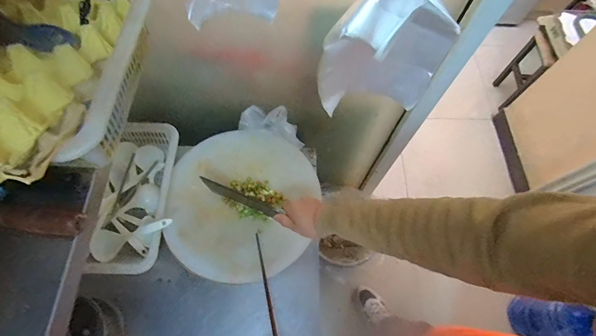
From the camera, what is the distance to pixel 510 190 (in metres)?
1.633

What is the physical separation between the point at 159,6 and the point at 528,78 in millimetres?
1959

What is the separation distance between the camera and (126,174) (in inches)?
30.57

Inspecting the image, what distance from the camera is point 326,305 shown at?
4.679ft

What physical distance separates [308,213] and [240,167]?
256mm

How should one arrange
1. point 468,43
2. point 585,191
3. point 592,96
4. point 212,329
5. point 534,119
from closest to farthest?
point 468,43 → point 212,329 → point 585,191 → point 592,96 → point 534,119

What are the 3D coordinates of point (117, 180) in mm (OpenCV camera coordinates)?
(-457, 31, 797)

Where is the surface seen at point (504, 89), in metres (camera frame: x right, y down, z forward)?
(1.251, -0.476, 1.902)

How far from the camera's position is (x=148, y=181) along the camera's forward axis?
31.19 inches

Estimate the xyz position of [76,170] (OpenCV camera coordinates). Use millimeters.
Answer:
(-266, 2, 376)

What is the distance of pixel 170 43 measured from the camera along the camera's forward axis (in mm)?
626

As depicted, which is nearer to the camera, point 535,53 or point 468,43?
point 468,43

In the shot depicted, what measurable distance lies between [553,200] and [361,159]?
754mm

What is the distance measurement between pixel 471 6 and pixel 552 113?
131.3 cm

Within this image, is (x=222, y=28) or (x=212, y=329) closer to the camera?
(x=222, y=28)

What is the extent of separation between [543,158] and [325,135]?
1360 millimetres

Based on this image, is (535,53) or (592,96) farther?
(535,53)

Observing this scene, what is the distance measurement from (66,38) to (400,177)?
1522 millimetres

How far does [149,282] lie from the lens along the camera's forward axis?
0.704 metres

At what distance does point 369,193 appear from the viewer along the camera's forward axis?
4.232 feet

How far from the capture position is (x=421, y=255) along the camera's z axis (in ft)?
1.543

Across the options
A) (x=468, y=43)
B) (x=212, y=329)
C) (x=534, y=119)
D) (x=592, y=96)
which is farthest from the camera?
(x=534, y=119)

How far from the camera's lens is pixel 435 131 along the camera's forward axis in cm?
184.6
